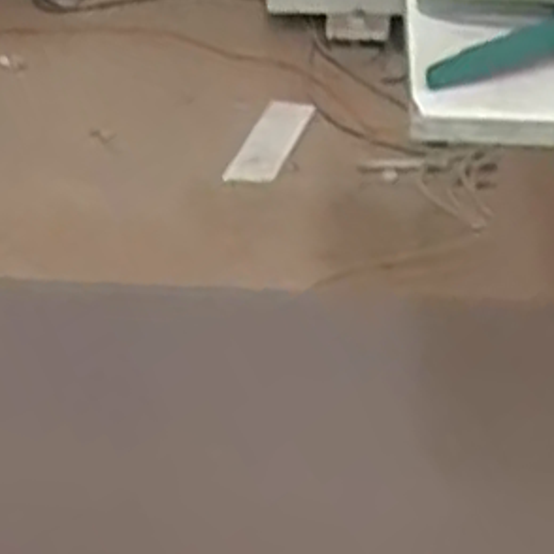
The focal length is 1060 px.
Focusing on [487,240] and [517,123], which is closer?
[517,123]

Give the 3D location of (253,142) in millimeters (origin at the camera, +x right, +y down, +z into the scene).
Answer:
(-47, -266, 2094)

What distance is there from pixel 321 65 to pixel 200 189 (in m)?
0.594

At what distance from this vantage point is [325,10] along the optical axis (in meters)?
2.350

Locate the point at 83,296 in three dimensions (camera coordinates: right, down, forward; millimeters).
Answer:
(-156, 16, 846)

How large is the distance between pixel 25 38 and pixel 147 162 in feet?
1.895

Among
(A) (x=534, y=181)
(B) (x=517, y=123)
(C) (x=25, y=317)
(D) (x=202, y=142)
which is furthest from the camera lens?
(D) (x=202, y=142)

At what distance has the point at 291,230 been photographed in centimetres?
186.3

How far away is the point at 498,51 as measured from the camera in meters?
0.729

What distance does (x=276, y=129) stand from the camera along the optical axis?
213.8cm

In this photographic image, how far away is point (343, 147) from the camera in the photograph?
209.3 cm

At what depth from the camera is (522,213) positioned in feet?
5.586

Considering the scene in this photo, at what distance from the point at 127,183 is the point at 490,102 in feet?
4.528

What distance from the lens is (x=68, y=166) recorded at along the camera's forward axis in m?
2.031

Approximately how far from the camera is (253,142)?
209.4 cm

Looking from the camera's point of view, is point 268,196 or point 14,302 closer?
point 14,302

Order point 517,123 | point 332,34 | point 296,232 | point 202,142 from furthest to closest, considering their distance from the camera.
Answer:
point 332,34
point 202,142
point 296,232
point 517,123

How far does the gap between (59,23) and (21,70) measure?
0.193 m

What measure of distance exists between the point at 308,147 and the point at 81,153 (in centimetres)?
44.6

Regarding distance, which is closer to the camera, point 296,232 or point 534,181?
point 534,181

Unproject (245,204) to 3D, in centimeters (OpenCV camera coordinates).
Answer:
(-5.7, -13.2, 193.2)

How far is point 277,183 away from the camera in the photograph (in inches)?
77.36

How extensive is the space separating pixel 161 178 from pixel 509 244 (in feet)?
2.232
